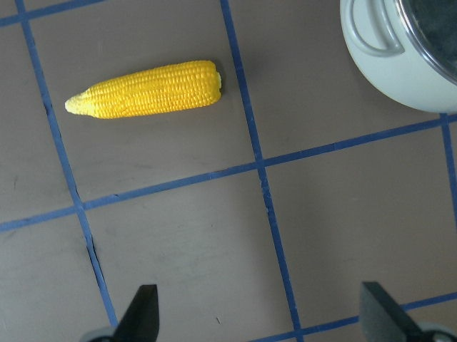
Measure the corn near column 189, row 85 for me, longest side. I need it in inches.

7.2

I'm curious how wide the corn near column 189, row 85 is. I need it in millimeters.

47

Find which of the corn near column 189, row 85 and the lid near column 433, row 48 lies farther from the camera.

corn

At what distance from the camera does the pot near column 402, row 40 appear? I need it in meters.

0.276

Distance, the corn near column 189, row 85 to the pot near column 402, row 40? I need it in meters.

0.209

